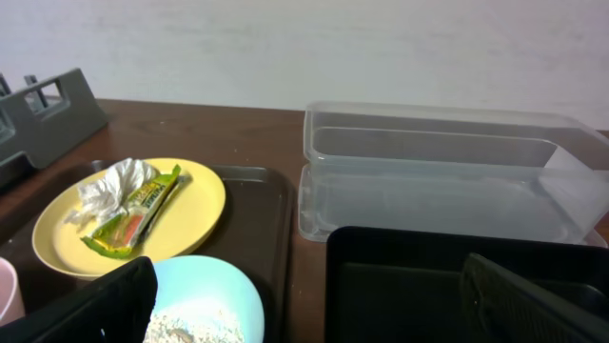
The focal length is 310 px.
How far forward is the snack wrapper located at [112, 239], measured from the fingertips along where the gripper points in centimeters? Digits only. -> 17.4
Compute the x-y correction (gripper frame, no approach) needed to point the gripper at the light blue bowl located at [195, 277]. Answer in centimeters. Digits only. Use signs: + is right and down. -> -8.5, 10.8
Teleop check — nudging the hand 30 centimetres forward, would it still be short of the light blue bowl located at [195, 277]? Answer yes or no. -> No
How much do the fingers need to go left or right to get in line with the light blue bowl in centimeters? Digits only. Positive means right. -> -8.5
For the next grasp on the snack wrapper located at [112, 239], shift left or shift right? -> left
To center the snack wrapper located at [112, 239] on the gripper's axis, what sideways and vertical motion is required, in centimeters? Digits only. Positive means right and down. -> -18.8, 11.7
